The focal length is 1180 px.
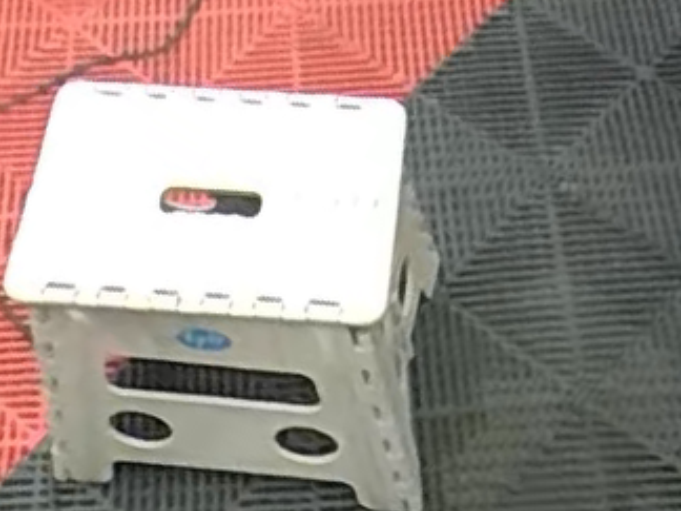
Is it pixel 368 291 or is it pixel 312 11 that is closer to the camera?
pixel 368 291

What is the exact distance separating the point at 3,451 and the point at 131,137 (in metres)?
0.385

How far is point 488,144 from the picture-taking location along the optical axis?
4.416ft

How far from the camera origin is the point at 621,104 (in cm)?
138.0

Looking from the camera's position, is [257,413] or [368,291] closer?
[368,291]

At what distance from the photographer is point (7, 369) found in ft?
4.220

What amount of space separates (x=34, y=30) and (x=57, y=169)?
0.528 metres

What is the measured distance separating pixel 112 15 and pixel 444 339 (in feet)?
1.959

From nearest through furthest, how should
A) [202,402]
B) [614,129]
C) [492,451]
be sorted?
1. [202,402]
2. [492,451]
3. [614,129]

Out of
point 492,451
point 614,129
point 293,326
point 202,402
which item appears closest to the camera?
point 293,326

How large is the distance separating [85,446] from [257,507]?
0.177 meters

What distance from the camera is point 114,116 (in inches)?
39.97

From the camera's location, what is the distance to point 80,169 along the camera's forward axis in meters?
0.995

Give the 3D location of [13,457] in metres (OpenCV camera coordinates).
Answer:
(-0.327, 0.202, 1.185)

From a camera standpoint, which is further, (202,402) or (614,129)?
(614,129)

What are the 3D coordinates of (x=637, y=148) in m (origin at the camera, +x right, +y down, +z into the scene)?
(0.340, -0.123, 1.347)

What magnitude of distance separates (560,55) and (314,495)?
62.3 cm

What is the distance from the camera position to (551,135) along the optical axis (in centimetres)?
135.3

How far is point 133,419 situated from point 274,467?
0.460 ft

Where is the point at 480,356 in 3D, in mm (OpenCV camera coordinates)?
(145, 104, 1219)

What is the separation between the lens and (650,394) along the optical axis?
1.185 metres

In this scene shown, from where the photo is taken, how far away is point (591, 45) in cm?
142.8

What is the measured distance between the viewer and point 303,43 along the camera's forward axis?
1459 millimetres
